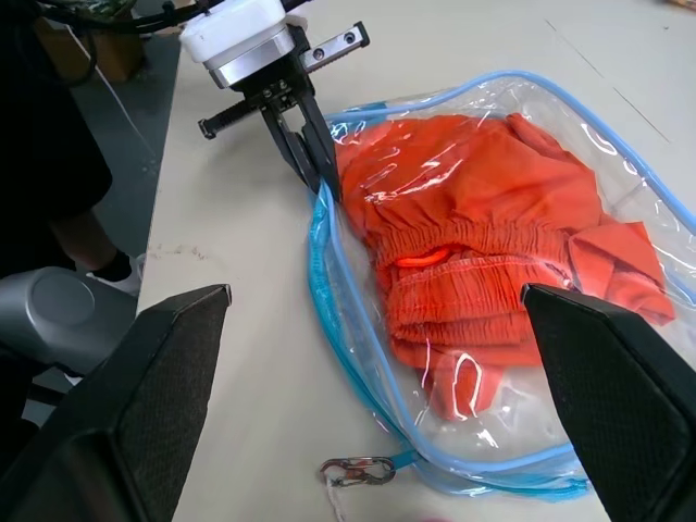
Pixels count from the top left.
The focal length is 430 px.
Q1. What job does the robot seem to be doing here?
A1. Handling a clear pouch of orange fabric, perhaps opening or closing it.

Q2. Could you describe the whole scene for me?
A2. A clear pouch with blue edging lies on a pale table, with bunched orange fabric inside it. A black and white robot gripper reaches in from the top to the pouch's edge, while two dark gripper fingers frame the bottom of the view. On the left, part of a person's leg and shoe can be seen beyond the table.

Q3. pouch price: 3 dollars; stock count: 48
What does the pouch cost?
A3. The pouch costs 3 dollars.

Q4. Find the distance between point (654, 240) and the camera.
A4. That's 26.5 centimetres.

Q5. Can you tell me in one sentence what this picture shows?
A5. A robot gripper is holding the edge of a clear plastic pouch with blue trim and orange fabric inside, on a pale tabletop.

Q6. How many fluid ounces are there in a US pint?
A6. There are 16 US fluid ounces in a US pint.

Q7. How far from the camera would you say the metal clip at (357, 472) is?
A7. The depth is 19.8 centimetres.

